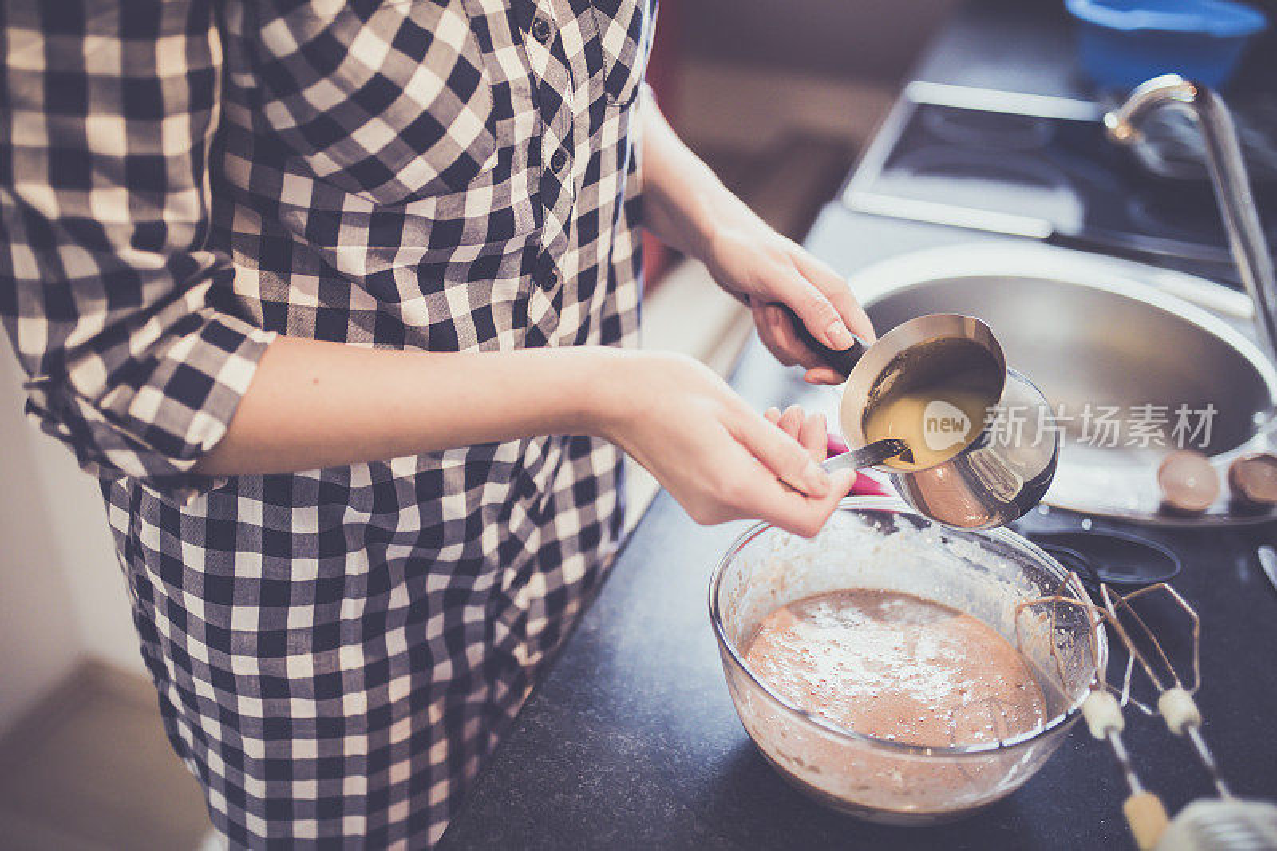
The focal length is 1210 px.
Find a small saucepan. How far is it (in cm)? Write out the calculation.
Location: (944, 420)
Endpoints: (781, 305), (1043, 494)
Size in pixels = sqrt((1043 - 781)**2 + (494 - 305)**2) = 323 px
Real size ~ 19.8 cm
Distance = focal length * real size / size in pixels = 1210 * 19.8 / 323 = 74.2 cm
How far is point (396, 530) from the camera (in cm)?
77.3
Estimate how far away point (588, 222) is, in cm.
82.5
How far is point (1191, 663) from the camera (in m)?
0.747
